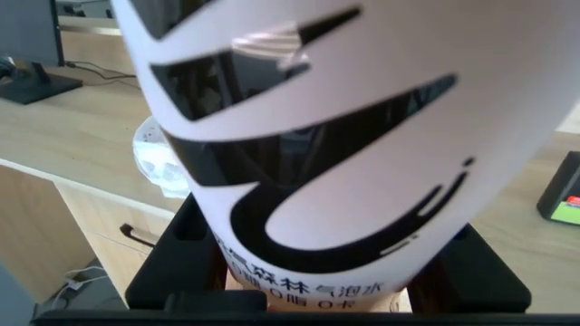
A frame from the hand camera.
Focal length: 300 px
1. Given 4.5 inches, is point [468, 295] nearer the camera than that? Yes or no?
Yes.
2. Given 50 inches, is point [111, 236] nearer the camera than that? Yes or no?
Yes.
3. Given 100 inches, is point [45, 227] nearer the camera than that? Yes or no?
Yes.
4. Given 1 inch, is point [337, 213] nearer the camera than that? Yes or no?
No.
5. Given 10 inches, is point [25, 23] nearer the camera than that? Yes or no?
No.
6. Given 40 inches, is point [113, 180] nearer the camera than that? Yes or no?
Yes.
